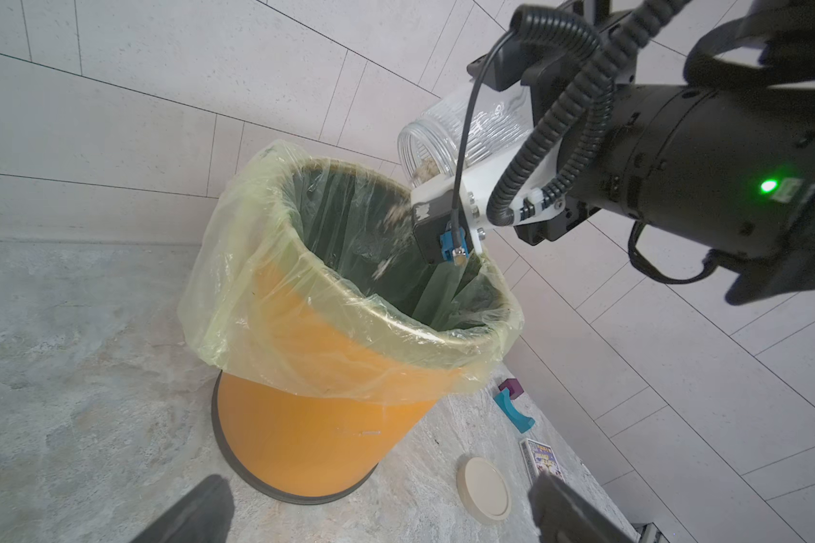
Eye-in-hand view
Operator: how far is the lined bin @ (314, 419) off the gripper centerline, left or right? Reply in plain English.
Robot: Lining my fingers up with the lined bin @ (314, 419) takes a sideways move of 5.5 centimeters left.
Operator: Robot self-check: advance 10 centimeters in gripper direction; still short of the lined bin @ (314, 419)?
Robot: Yes.
